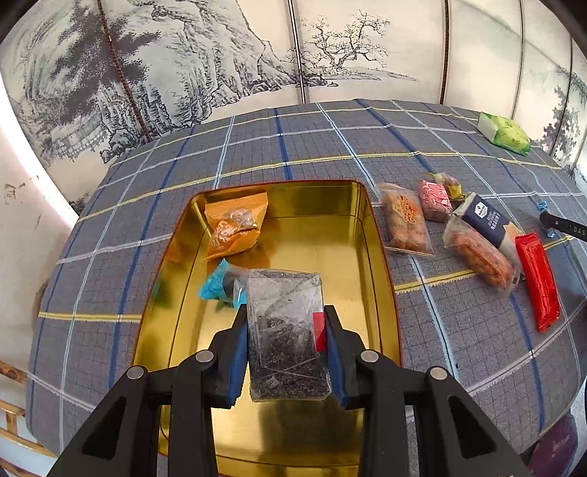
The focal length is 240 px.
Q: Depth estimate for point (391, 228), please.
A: About 21.8 cm from the camera.
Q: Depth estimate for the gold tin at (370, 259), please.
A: About 20.1 cm from the camera.
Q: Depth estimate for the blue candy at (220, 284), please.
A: About 18.6 cm from the camera.
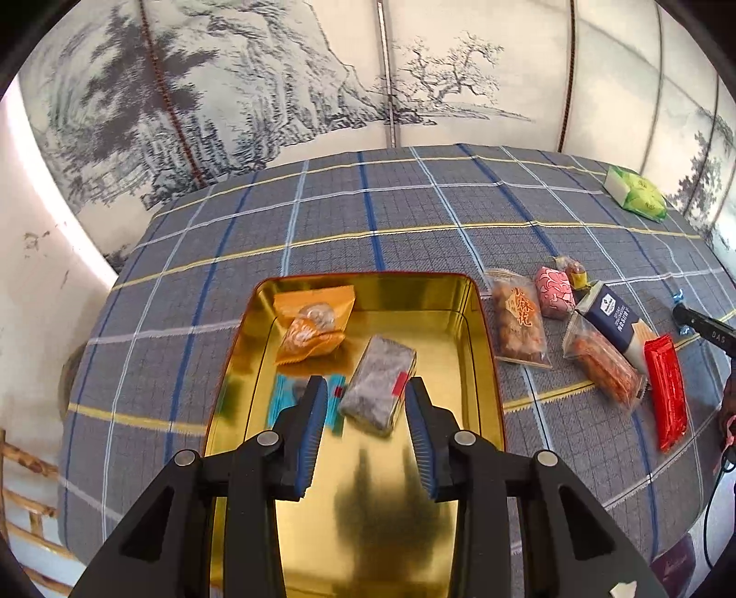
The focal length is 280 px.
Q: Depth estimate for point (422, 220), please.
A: About 33.3 cm from the camera.
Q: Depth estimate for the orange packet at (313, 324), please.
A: About 20.9 cm from the camera.
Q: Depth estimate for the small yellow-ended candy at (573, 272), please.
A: About 23.3 cm from the camera.
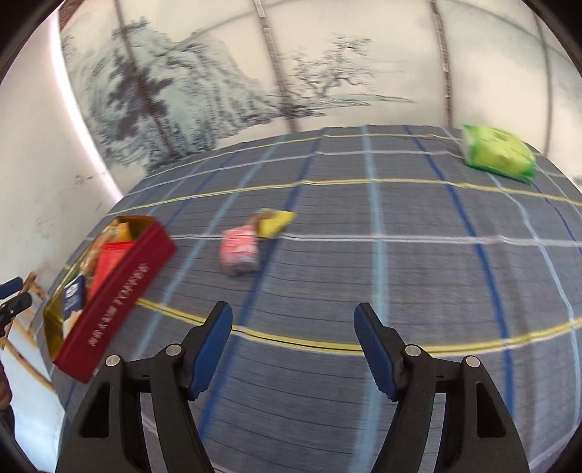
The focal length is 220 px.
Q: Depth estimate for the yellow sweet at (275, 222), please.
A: About 22.3 cm from the camera.
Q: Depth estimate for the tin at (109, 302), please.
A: About 18.2 cm from the camera.
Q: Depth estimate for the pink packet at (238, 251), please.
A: About 19.8 cm from the camera.
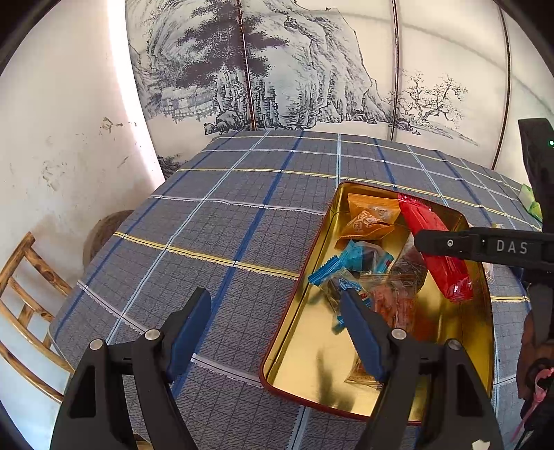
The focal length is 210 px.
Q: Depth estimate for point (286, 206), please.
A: About 30.2 cm from the camera.
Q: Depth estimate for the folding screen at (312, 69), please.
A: About 51.8 cm from the camera.
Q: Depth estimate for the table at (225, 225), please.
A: About 28.1 cm from the camera.
